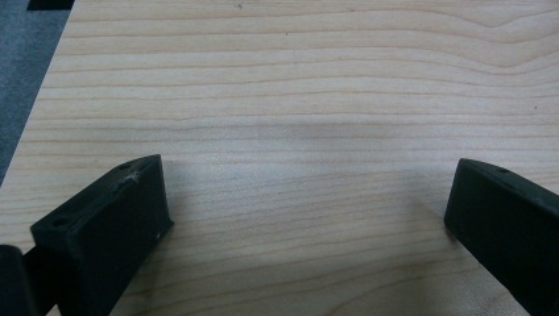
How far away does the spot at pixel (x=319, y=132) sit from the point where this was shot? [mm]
113 mm.
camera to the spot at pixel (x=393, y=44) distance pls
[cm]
13.2 cm.
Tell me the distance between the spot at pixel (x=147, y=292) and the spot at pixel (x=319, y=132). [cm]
8.1 cm.
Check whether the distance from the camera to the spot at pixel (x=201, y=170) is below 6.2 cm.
No.
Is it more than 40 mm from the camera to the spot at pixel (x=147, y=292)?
Yes.
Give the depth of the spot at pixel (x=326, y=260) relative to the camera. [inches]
3.7 in.
